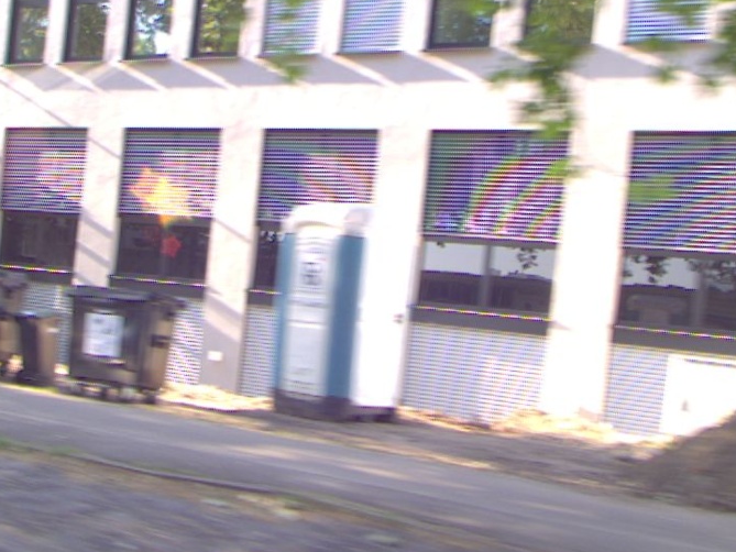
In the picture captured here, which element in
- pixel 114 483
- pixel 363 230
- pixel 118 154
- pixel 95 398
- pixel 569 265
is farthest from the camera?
pixel 118 154

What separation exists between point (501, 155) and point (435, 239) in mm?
1816

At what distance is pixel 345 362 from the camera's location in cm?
1154

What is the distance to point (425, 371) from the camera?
63.3 ft

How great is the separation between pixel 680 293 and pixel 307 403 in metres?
8.02

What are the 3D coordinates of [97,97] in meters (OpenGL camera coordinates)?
(-5.85, 3.70, -23.46)

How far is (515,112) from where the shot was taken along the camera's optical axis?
8336 millimetres

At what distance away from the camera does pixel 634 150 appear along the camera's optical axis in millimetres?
17893

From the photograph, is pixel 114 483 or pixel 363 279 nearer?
pixel 114 483

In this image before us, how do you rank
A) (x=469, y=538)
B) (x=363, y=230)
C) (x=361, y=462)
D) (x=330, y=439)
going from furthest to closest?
(x=363, y=230), (x=330, y=439), (x=361, y=462), (x=469, y=538)

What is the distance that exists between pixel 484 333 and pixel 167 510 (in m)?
12.3

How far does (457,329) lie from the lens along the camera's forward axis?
19.0 meters

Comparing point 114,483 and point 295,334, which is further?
point 295,334

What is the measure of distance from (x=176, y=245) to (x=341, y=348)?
11483 millimetres

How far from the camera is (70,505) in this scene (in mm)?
6830

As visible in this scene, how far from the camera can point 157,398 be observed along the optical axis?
41.3ft

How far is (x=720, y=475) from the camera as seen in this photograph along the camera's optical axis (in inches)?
352

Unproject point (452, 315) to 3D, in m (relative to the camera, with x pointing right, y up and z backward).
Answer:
(1.45, -0.66, -18.99)

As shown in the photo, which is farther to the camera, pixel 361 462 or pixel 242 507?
pixel 361 462

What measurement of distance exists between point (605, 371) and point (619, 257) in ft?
5.88

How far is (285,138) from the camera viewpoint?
69.6 feet

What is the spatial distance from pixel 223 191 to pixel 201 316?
7.98 ft

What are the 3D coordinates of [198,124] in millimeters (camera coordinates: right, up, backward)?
(-3443, 2929, -22060)
